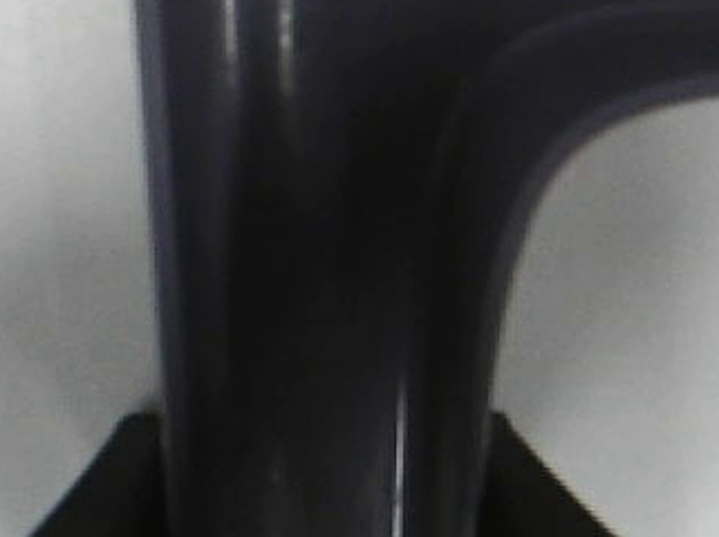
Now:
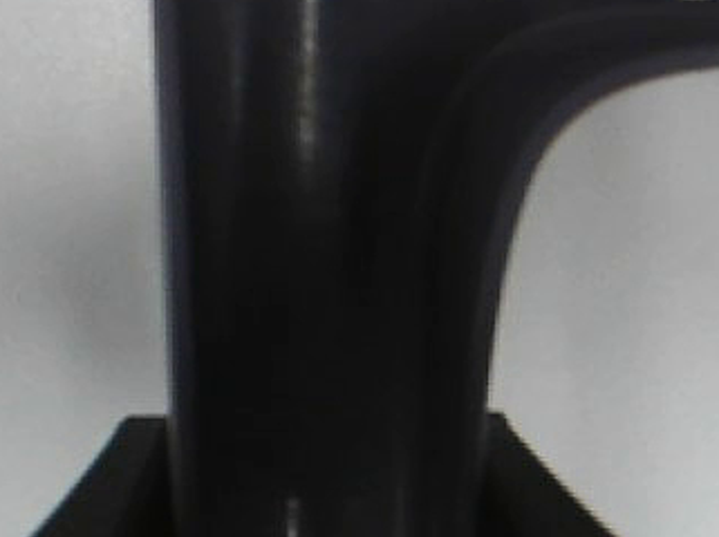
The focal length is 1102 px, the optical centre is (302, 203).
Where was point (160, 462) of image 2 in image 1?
on the gripper
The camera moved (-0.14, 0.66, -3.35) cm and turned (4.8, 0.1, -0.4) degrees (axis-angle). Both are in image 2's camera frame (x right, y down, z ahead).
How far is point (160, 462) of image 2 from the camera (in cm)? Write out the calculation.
Same point in image 1: it moves with the camera, so can't triangulate
Depth ≈ 10.6 cm
